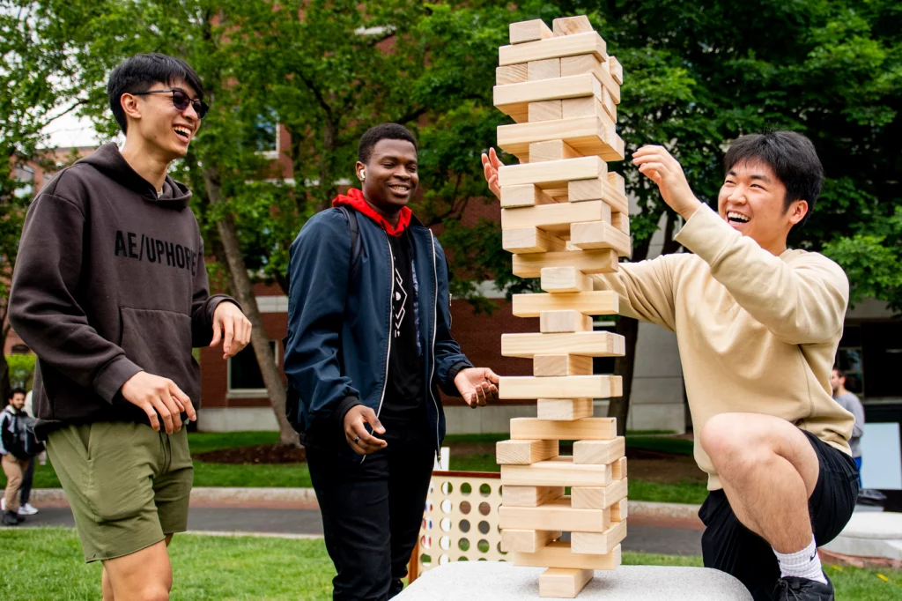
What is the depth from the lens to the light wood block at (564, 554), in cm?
256.4
